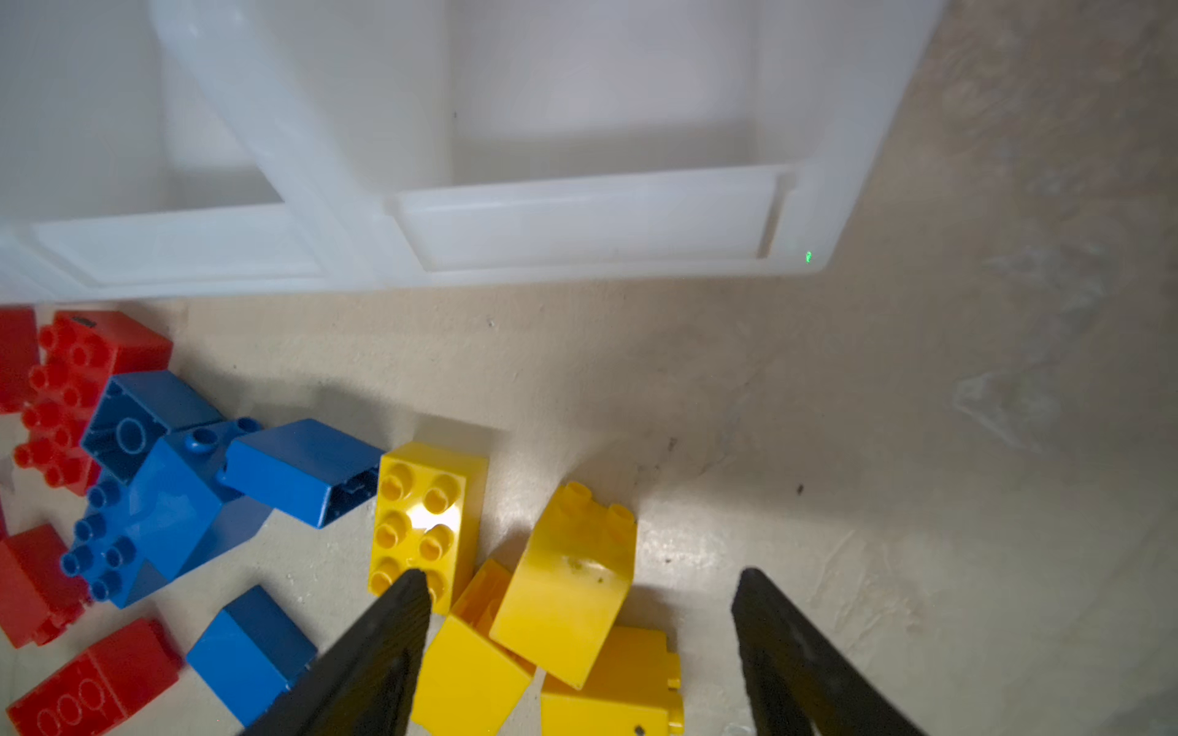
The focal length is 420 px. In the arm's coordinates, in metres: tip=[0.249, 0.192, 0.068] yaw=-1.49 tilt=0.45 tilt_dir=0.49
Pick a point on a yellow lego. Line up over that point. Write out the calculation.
Yellow lego: pixel (574, 573)
Where the gripper would land: (599, 526)
Error right in the image ≈ -0.006 m
Error up in the image ≈ -0.011 m
Image right, in the arm's axes = (cos(yaw), sin(yaw)) = (cos(-1.49), sin(-1.49)) = (0.081, -0.997)
Image up, in the arm's axes = (-sin(yaw), cos(yaw)) = (0.997, 0.081)
Move = error right * image right + error up * image up = -0.006 * (0.081, -0.997) + (-0.011) * (0.997, 0.081) = (-0.011, 0.005) m
New position = tip + move = (0.249, 0.192) + (-0.011, 0.005) = (0.238, 0.197) m
Distance to move = sqrt((-0.011)^2 + 0.005^2) = 0.012 m
Lined up before moving (within 0.02 m)? 0.012 < 0.02, so yes
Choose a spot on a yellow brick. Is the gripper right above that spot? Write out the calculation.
Yellow brick: pixel (472, 681)
Where the gripper would land: (599, 526)
Error right in the image ≈ -0.039 m
Error up in the image ≈ -0.046 m
Image right, in the arm's axes = (cos(yaw), sin(yaw)) = (cos(-1.49), sin(-1.49)) = (0.081, -0.997)
Image up, in the arm's axes = (-sin(yaw), cos(yaw)) = (0.997, 0.081)
Move = error right * image right + error up * image up = -0.039 * (0.081, -0.997) + (-0.046) * (0.997, 0.081) = (-0.049, 0.035) m
New position = tip + move = (0.249, 0.192) + (-0.049, 0.035) = (0.200, 0.227) m
Distance to move = sqrt((-0.049)^2 + 0.035^2) = 0.060 m
Lined up (within 0.02 m)? 0.060 >= 0.02, so no
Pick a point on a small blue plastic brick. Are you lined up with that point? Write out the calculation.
Small blue plastic brick: pixel (251, 655)
Where the gripper would land: (599, 526)
Error right in the image ≈ -0.141 m
Error up in the image ≈ -0.064 m
Image right, in the arm's axes = (cos(yaw), sin(yaw)) = (cos(-1.49), sin(-1.49)) = (0.081, -0.997)
Image up, in the arm's axes = (-sin(yaw), cos(yaw)) = (0.997, 0.081)
Move = error right * image right + error up * image up = -0.141 * (0.081, -0.997) + (-0.064) * (0.997, 0.081) = (-0.075, 0.135) m
New position = tip + move = (0.249, 0.192) + (-0.075, 0.135) = (0.174, 0.327) m
Distance to move = sqrt((-0.075)^2 + 0.135^2) = 0.154 m
Lined up (within 0.02 m)? 0.154 >= 0.02, so no
